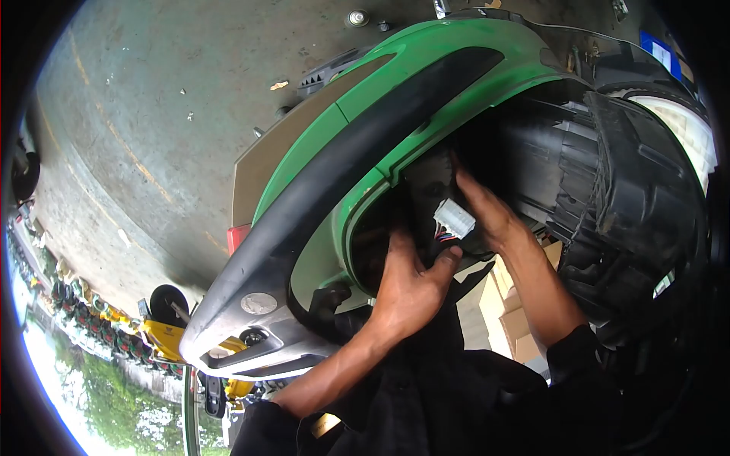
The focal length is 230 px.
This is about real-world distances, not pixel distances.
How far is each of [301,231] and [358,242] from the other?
0.489 feet

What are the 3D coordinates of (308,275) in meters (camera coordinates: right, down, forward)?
(-0.071, 0.060, 0.271)

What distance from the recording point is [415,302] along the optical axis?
19.5cm

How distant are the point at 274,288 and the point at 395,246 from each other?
11.8cm

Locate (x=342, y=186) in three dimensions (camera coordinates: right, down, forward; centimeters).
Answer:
(-1.6, -2.5, 14.8)

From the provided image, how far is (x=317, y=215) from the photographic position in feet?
0.490

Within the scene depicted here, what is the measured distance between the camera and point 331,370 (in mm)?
219

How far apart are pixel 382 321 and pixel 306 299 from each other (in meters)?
0.123

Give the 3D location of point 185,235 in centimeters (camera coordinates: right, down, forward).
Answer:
(-126.9, 6.6, 127.6)

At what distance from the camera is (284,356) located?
24.9 centimetres

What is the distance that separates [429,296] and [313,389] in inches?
6.97

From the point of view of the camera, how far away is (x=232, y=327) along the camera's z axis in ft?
0.590

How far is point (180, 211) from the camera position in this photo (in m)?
1.148

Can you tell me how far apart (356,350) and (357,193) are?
156 millimetres

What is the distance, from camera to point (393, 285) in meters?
0.211

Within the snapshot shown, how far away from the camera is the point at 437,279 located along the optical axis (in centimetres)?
19.7

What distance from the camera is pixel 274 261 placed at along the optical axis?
0.503ft
